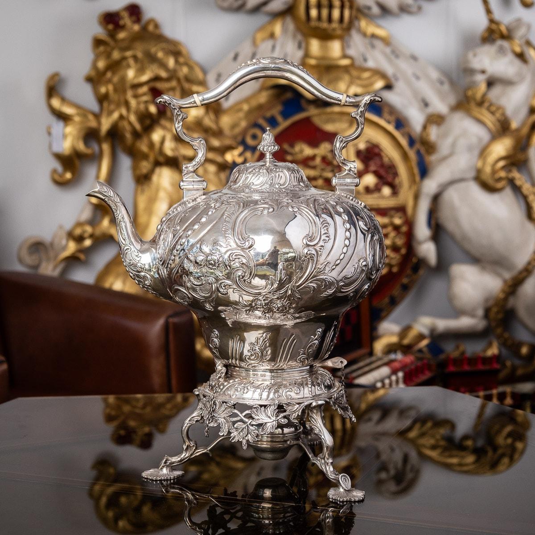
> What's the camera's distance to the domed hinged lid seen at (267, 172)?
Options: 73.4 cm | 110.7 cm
110.7 cm
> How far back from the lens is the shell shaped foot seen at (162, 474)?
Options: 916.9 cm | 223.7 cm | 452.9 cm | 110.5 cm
110.5 cm
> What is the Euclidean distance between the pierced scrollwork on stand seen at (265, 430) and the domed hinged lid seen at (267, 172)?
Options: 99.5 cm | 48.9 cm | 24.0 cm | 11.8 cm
24.0 cm
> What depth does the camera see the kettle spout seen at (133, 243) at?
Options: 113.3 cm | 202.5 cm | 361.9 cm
113.3 cm
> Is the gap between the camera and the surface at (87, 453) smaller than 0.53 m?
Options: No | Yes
No
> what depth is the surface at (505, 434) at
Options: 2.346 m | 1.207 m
1.207 m
